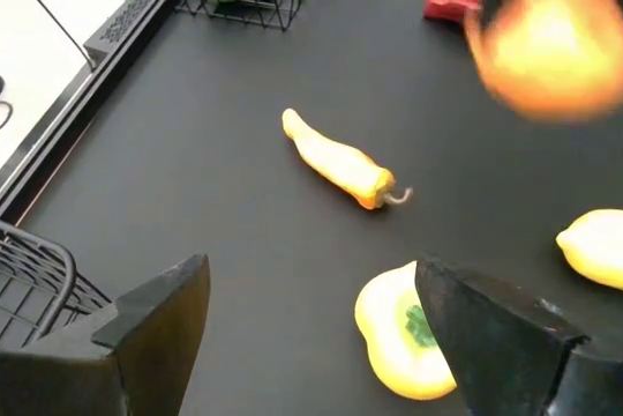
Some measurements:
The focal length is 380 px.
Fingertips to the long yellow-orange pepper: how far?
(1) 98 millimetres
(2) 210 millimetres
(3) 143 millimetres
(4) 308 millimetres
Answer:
2
